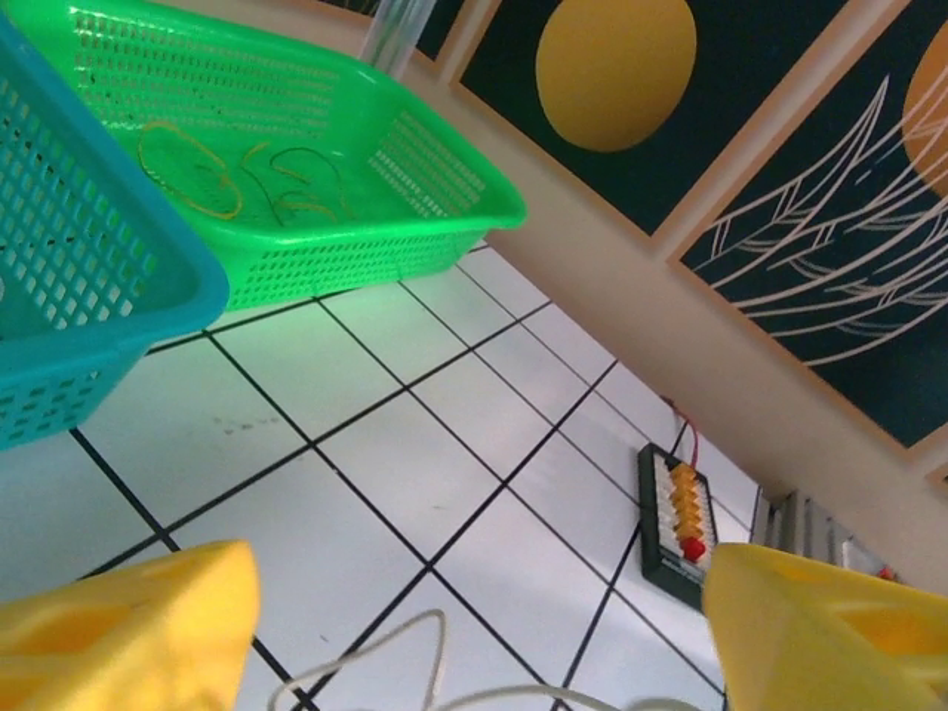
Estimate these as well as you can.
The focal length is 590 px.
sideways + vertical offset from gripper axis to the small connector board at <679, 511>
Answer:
right by 16.5 cm / down by 24.9 cm
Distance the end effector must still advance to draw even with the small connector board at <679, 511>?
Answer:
about 30.1 cm
